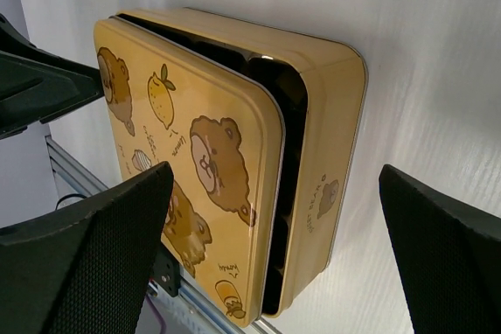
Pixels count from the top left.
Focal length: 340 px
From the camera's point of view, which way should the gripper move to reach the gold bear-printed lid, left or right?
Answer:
Left
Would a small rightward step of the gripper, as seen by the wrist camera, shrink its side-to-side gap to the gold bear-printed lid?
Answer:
No
